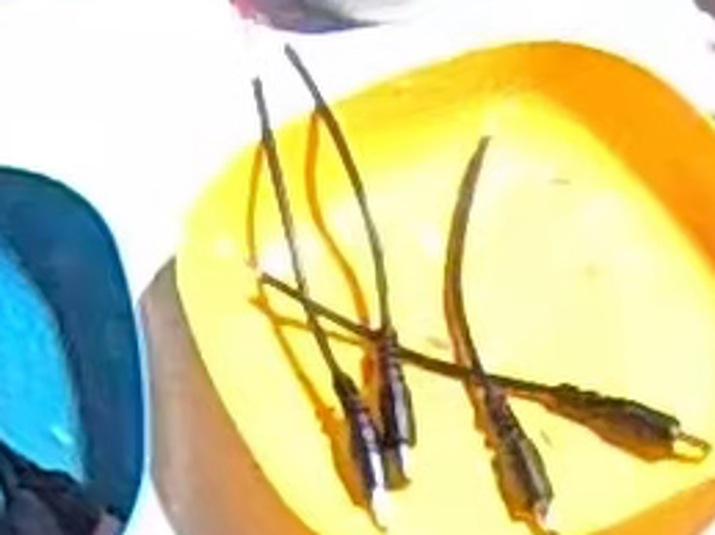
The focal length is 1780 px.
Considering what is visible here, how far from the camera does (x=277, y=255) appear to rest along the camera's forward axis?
451 mm

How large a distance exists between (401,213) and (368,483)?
0.254ft

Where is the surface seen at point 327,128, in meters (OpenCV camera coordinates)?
(-0.008, -0.036, 0.461)

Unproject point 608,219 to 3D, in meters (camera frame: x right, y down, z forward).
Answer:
(0.065, -0.013, 0.460)

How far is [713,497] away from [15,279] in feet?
0.602

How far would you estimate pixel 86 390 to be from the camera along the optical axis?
442 mm

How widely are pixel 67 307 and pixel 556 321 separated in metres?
0.123

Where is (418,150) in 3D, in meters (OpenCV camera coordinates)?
(0.016, -0.031, 0.469)

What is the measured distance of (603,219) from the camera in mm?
460

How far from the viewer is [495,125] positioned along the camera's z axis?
1.549 feet

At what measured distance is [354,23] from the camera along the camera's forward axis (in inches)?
20.54

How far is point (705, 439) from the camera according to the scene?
16.48 inches

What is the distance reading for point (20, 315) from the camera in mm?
457

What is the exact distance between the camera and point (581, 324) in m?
0.446

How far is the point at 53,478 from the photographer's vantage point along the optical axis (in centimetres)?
42.8
